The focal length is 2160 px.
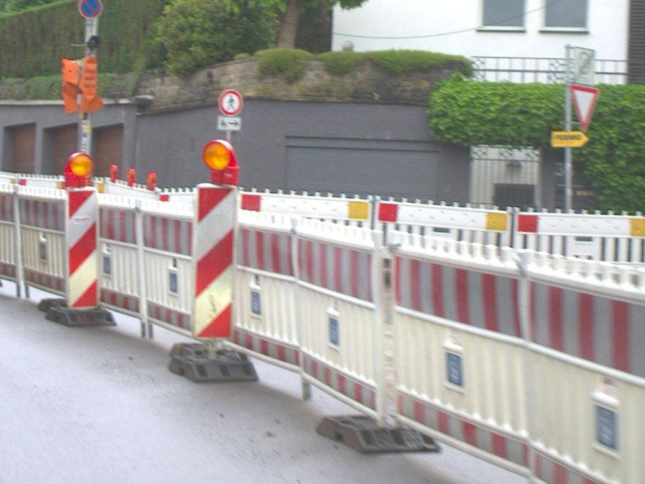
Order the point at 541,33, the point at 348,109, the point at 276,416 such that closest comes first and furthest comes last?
the point at 276,416 → the point at 348,109 → the point at 541,33

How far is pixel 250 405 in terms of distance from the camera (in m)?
12.9

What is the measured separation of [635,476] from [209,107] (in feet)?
102

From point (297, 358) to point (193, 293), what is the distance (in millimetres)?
2593

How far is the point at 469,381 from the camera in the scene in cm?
1009

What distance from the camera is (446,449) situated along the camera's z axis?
11037mm

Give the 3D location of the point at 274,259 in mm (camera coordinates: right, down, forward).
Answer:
(-317, 116, 14356)

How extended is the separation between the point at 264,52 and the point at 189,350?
2248 centimetres

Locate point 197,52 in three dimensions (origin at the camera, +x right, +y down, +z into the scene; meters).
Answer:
(-2.29, -3.46, 39.50)

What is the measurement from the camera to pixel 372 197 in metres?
34.3

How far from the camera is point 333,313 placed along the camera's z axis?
1247 centimetres

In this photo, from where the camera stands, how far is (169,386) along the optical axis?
14138 millimetres

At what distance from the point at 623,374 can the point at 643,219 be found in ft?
85.5

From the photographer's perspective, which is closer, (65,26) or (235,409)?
(235,409)

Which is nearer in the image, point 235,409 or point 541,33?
point 235,409

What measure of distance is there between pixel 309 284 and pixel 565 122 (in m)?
22.6

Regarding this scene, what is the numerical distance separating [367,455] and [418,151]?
25370 mm

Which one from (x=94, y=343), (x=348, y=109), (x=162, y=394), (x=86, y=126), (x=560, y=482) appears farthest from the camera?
(x=86, y=126)

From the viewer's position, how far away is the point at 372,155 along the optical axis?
3624 cm

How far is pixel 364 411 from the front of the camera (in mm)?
12635

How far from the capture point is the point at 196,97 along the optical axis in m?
39.7

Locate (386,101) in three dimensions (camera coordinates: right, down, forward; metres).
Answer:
(1.06, -2.35, 36.19)

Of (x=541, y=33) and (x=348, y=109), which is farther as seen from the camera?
(x=541, y=33)
